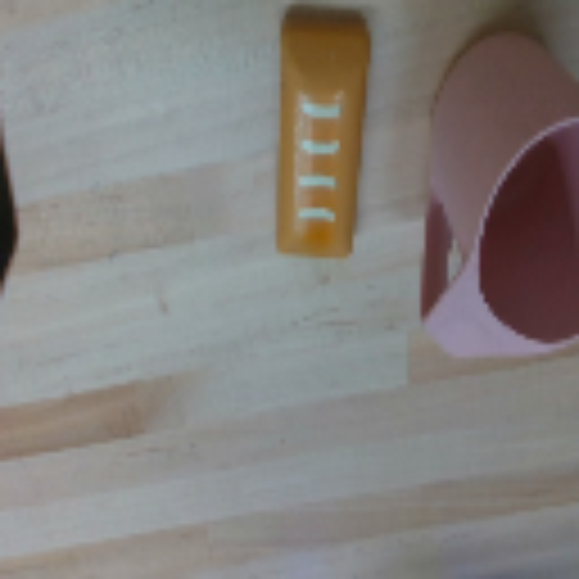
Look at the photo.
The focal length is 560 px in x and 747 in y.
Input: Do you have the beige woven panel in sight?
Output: nope
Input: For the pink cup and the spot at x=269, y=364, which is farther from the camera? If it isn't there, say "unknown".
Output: the spot at x=269, y=364
